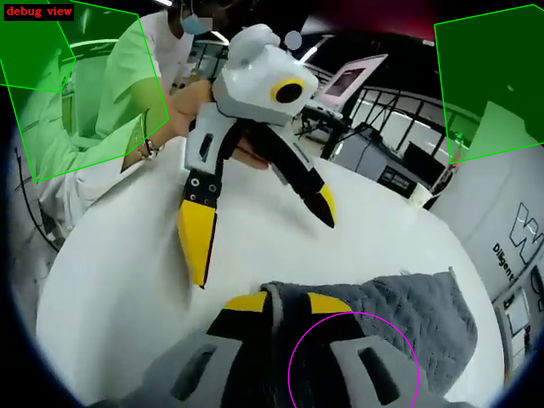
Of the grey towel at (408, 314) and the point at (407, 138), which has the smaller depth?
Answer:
The grey towel at (408, 314)
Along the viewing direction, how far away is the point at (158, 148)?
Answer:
173mm
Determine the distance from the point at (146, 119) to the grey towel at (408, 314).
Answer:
366mm
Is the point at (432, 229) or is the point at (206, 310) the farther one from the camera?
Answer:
The point at (432, 229)
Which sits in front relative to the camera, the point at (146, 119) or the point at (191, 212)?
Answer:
The point at (191, 212)
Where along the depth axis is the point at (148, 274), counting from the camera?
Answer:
108mm
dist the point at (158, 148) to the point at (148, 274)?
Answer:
151mm
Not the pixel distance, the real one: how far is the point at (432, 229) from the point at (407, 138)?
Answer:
3841mm
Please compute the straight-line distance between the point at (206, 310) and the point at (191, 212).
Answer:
75mm
